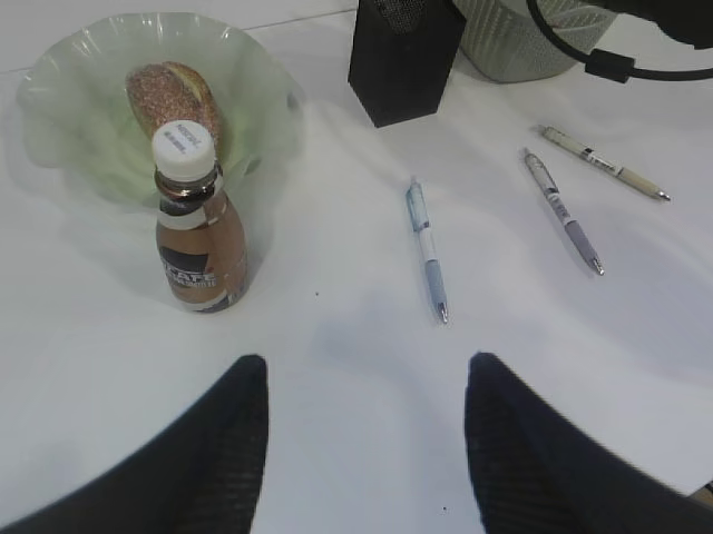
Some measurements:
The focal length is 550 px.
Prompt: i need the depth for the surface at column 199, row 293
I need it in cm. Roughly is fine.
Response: 38

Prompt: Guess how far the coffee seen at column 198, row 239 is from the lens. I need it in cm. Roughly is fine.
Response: 34

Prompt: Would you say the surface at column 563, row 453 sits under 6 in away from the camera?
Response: yep

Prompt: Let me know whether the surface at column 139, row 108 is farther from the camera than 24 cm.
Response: yep

